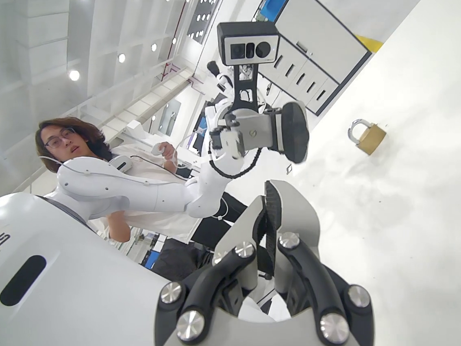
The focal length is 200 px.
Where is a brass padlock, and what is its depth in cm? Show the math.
Location: (368, 138)
Endpoints: (356, 146), (373, 123)
Size in the image = sqrt((373 - 356)**2 + (146 - 123)**2) = 29 px
True size ~ 4.5 cm
Distance from the camera = focal length * true size / size in the image = 200 * 4.5 / 29 = 31.0 cm
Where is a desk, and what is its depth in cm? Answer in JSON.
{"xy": [440, 201], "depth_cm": 20.6}
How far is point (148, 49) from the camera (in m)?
4.420
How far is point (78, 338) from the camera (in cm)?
24.6
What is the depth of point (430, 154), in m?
0.239
